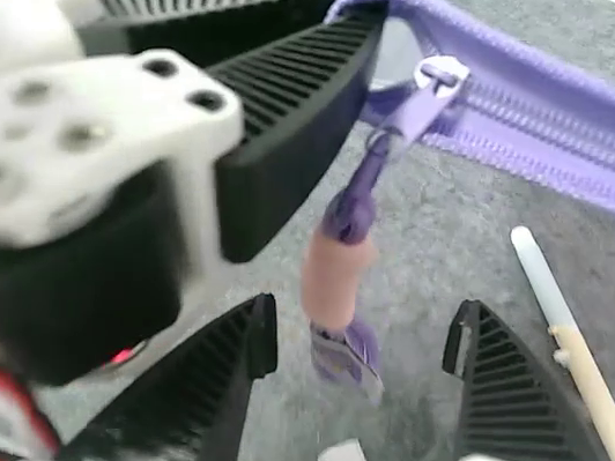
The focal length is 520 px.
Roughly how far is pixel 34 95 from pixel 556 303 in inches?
10.41

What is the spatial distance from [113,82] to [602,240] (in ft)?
0.976

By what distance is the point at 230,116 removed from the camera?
69 millimetres

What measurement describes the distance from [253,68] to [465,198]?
248 millimetres

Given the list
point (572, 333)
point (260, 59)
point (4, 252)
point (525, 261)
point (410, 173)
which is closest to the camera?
point (4, 252)

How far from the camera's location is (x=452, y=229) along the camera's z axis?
30.1 centimetres

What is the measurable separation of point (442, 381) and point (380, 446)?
0.043m

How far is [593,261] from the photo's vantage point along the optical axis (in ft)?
0.936

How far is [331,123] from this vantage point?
89 mm

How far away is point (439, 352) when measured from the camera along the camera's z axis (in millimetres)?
260

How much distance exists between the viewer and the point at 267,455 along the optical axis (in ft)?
0.775

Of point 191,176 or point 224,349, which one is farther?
point 224,349

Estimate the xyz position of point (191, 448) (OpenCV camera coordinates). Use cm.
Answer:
(-1.8, 3.4, 8.2)

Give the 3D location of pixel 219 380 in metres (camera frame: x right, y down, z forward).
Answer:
(-0.017, 0.028, 0.099)

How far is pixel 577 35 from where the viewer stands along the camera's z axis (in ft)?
1.298

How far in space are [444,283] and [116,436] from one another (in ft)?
0.739

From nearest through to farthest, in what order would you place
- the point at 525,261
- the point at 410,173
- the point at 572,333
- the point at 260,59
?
the point at 260,59 < the point at 572,333 < the point at 525,261 < the point at 410,173

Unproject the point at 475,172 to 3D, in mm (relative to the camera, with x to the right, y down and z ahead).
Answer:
(105, -36, 324)

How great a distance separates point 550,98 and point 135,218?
0.096 metres

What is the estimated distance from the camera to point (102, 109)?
0.063 meters

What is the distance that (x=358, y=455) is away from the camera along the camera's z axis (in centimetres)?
22.3

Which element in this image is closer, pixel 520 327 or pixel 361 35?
pixel 361 35

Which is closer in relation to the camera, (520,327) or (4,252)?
(4,252)
